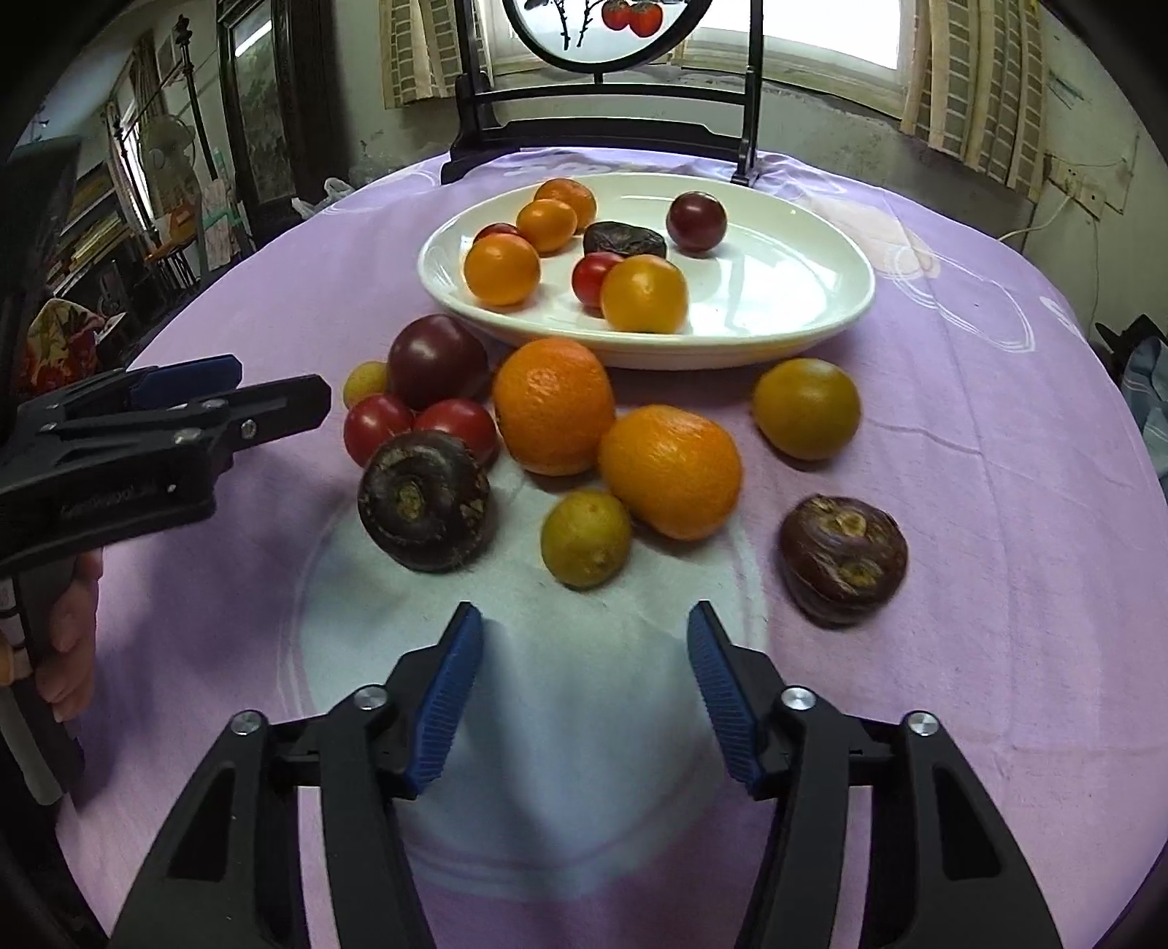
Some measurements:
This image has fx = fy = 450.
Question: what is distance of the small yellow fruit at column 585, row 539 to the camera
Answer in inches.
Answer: From where the picture was taken, the small yellow fruit at column 585, row 539 is about 4.7 in away.

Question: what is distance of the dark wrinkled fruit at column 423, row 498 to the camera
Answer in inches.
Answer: From where the picture was taken, the dark wrinkled fruit at column 423, row 498 is about 4.9 in away.

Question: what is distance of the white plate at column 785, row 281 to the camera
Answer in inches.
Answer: From where the picture was taken, the white plate at column 785, row 281 is about 8.7 in away.

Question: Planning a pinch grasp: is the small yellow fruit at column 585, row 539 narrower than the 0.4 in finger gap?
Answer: No

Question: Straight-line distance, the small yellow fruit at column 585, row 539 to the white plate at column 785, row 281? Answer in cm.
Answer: distance from the small yellow fruit at column 585, row 539 to the white plate at column 785, row 281 is roughly 20.4 cm

